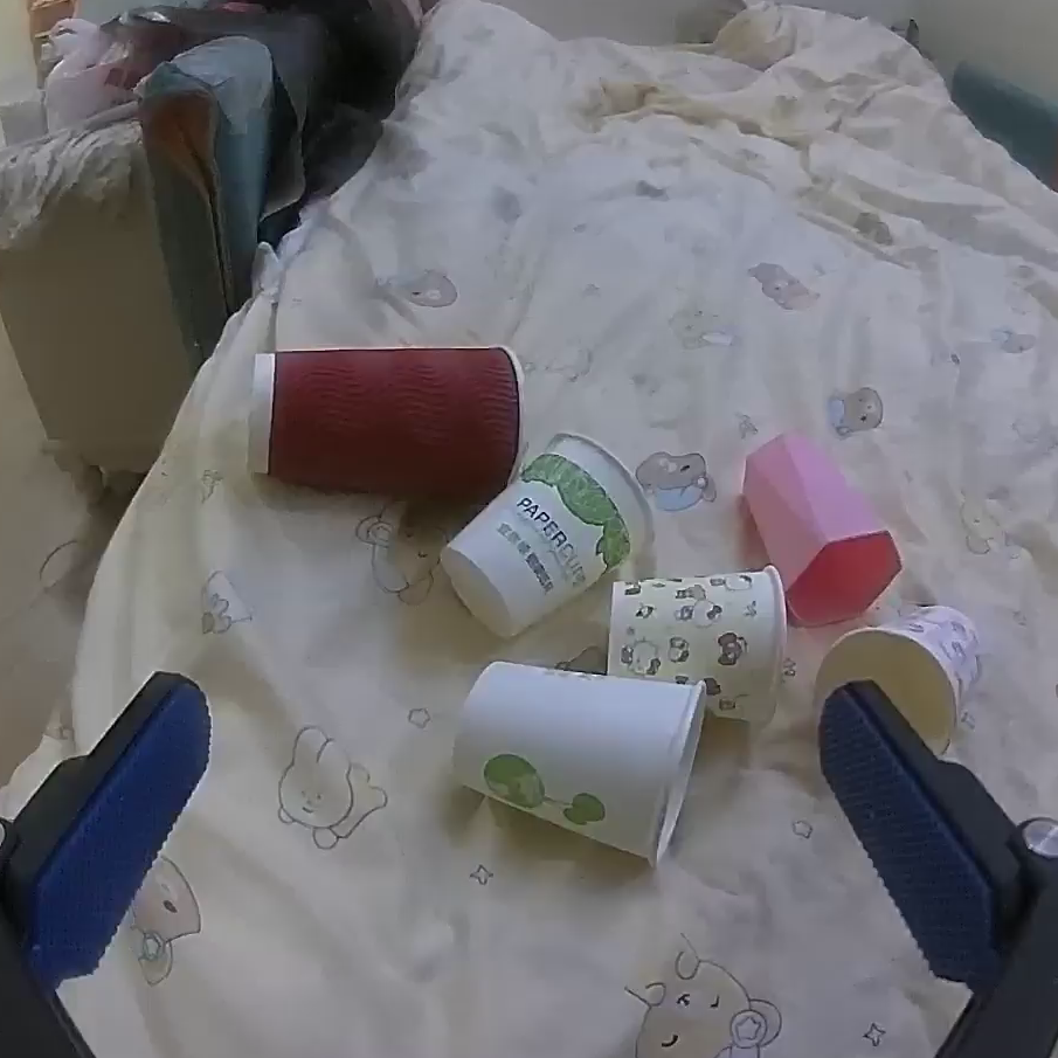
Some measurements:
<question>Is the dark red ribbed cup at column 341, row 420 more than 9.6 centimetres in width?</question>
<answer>No.</answer>
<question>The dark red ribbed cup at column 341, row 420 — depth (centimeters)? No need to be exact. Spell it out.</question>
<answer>Thirty-two centimetres.</answer>
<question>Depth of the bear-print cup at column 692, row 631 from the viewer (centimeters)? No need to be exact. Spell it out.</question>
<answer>Twenty-seven centimetres.</answer>
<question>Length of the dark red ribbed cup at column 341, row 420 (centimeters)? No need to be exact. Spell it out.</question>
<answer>Thirteen centimetres.</answer>
